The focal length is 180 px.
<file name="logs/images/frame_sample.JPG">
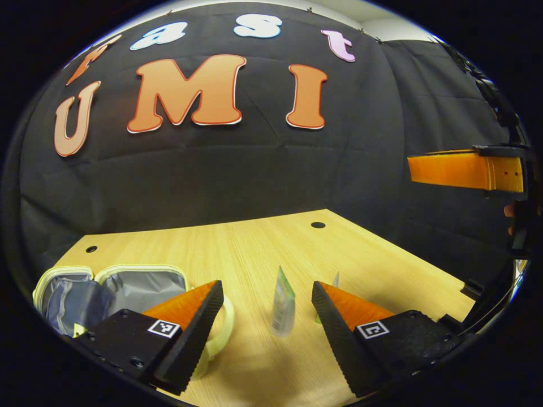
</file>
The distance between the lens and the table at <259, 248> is 515 millimeters.
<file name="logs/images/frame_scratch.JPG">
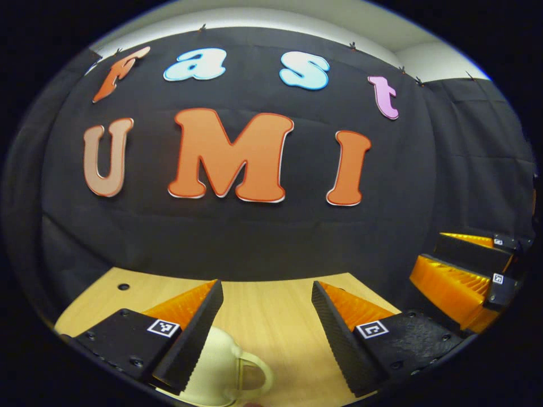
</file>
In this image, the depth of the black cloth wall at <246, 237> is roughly 639 millimeters.
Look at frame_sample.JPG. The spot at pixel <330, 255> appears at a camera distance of 467 millimeters.
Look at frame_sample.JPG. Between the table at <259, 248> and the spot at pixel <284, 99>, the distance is 589 millimeters.
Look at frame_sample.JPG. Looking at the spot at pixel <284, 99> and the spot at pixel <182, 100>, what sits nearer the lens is the spot at pixel <182, 100>.
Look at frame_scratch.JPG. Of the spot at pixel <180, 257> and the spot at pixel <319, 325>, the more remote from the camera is the spot at pixel <180, 257>.
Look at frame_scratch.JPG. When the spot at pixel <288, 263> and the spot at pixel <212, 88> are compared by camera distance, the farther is the spot at pixel <288, 263>.
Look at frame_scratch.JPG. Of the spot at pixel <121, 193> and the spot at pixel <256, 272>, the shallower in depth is the spot at pixel <121, 193>.
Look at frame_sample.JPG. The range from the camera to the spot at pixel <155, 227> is 601 millimeters.
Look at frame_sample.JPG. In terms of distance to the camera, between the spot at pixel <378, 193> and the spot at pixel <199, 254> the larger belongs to the spot at pixel <378, 193>.
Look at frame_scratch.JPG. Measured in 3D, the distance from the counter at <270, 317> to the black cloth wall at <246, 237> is 336 millimeters.
